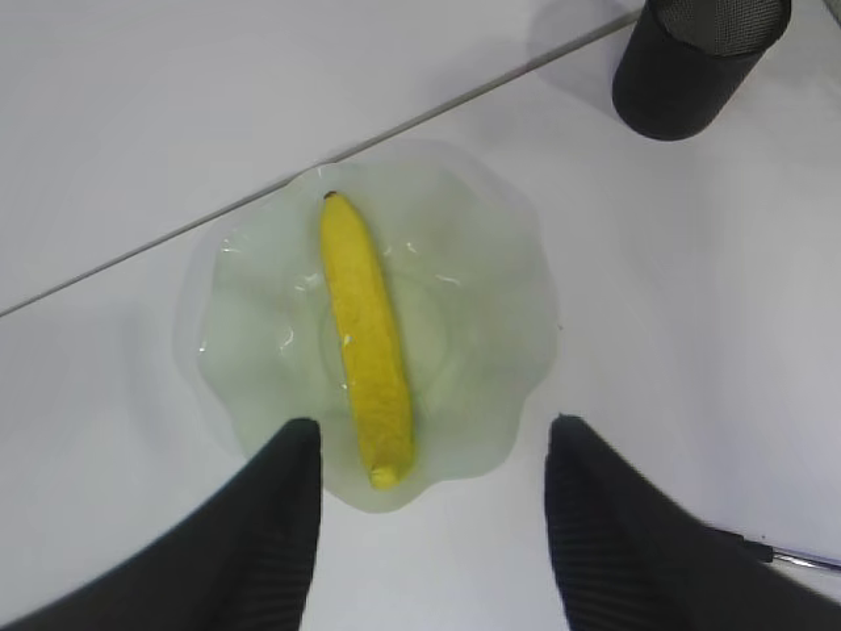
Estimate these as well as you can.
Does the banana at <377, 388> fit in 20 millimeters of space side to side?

No

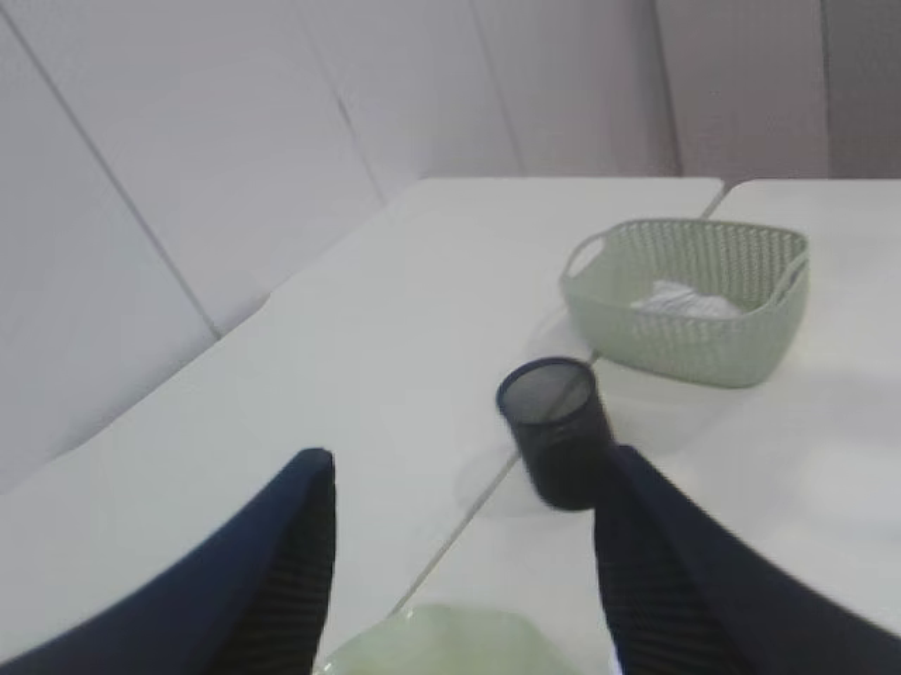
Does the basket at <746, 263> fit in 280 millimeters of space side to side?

Yes

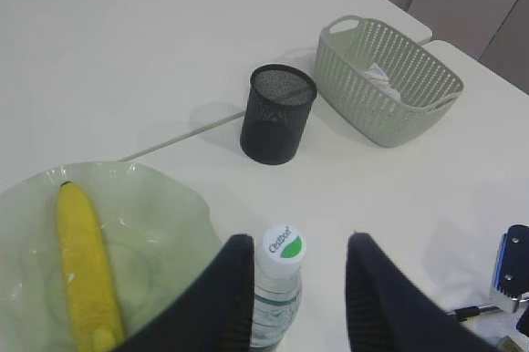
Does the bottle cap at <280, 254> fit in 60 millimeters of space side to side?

Yes

